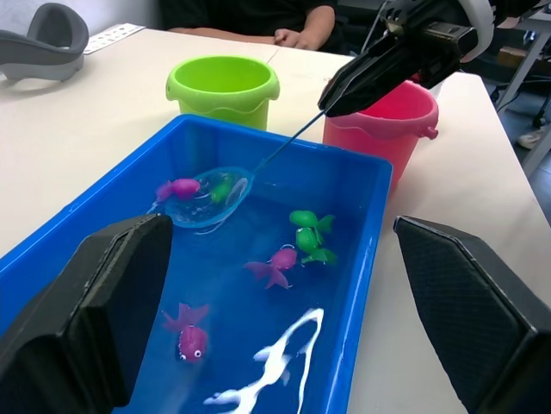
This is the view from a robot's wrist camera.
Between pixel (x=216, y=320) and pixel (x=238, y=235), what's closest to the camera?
Pixel (x=216, y=320) is nearer the lens.

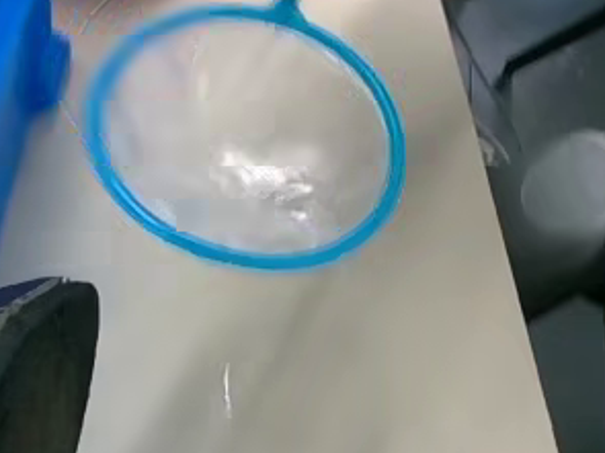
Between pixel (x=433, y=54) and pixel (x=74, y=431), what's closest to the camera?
Pixel (x=74, y=431) is nearer the lens.

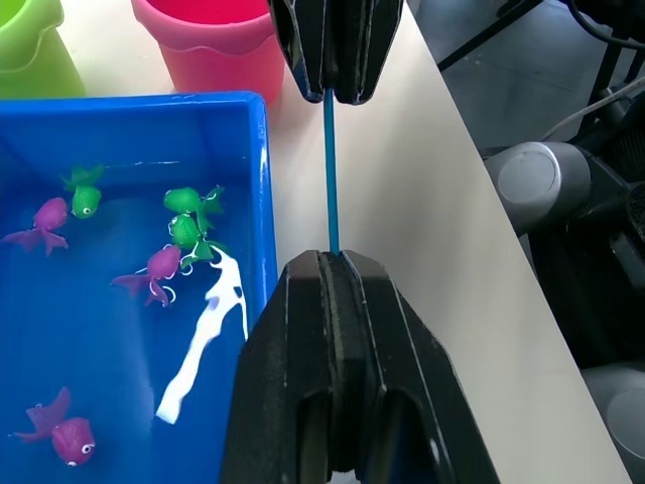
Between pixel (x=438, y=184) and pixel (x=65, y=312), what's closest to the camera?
Pixel (x=65, y=312) is nearer the lens.

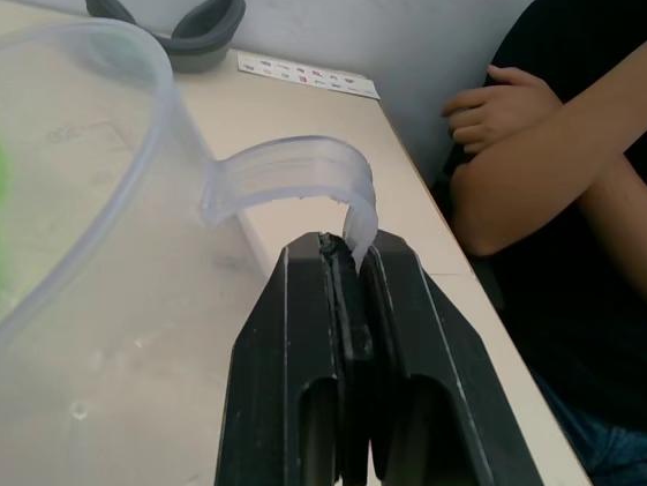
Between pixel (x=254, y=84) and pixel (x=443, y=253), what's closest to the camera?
Pixel (x=443, y=253) is nearer the lens.

